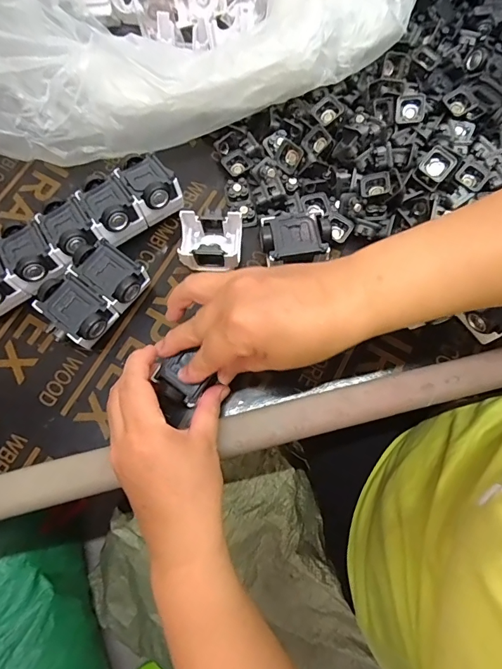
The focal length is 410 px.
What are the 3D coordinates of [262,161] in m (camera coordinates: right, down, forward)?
(0.012, -0.174, 0.414)

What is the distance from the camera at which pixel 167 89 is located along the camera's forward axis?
36.4 centimetres

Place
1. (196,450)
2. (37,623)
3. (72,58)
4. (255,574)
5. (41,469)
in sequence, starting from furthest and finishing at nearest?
1. (37,623)
2. (255,574)
3. (72,58)
4. (41,469)
5. (196,450)

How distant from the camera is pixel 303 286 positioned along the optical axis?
0.895 feet

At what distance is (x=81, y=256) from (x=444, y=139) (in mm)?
368

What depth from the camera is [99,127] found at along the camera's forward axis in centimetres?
39.8

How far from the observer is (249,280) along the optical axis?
10.97 inches

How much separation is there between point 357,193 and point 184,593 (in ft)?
1.199

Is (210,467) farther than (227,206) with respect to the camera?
No

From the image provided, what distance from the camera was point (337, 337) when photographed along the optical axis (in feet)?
0.883

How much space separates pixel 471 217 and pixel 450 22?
1.116 ft

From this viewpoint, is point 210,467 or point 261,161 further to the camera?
point 261,161

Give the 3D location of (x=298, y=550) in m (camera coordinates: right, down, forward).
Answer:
(0.062, 0.285, 0.543)

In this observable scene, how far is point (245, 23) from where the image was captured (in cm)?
44.5

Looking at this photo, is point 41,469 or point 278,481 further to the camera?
point 278,481

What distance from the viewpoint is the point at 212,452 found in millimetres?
307

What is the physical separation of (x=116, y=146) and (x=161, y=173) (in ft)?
0.209

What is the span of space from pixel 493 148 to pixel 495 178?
0.119 feet

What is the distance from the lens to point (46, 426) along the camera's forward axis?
36.8 centimetres

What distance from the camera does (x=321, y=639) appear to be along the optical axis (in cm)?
54.4

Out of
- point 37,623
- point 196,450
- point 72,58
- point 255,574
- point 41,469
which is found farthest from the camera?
point 37,623

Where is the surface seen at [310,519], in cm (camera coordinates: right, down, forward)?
(8.4, 25.9, 57.5)

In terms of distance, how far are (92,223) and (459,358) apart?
0.350 m
